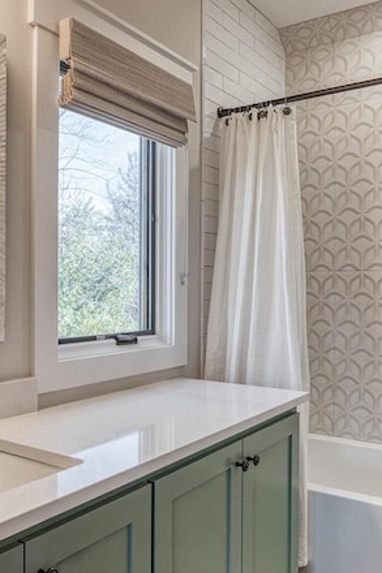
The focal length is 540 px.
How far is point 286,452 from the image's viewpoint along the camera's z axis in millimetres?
1795

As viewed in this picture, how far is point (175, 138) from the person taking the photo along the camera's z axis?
2144mm

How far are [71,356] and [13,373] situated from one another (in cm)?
26

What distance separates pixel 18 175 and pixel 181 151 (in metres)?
0.85

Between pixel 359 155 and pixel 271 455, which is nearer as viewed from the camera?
pixel 271 455

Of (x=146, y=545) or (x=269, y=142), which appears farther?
(x=269, y=142)

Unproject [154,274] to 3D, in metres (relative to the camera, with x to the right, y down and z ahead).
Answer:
(-0.15, -0.05, 2.21)

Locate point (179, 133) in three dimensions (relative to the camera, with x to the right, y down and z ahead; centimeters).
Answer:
(-5, -61, 216)

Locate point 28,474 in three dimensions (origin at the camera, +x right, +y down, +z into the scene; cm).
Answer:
(-37, 43, 123)

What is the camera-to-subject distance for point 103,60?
1756 millimetres

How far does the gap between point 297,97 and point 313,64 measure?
2.49 feet

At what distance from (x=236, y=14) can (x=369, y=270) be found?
4.62ft

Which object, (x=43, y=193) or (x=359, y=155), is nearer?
(x=43, y=193)

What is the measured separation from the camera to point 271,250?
7.22 ft

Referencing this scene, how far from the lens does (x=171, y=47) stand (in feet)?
7.13

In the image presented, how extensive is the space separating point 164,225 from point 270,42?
4.49 feet

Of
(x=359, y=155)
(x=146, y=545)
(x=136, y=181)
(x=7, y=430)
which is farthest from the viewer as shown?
(x=359, y=155)

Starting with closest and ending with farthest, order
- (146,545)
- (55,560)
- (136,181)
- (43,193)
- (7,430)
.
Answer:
(55,560)
(146,545)
(7,430)
(43,193)
(136,181)

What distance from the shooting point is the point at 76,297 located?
1840mm

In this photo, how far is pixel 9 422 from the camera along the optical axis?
1.45 m

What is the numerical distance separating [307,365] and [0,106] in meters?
1.44

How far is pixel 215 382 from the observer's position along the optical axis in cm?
220

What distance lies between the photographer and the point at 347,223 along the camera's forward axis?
109 inches
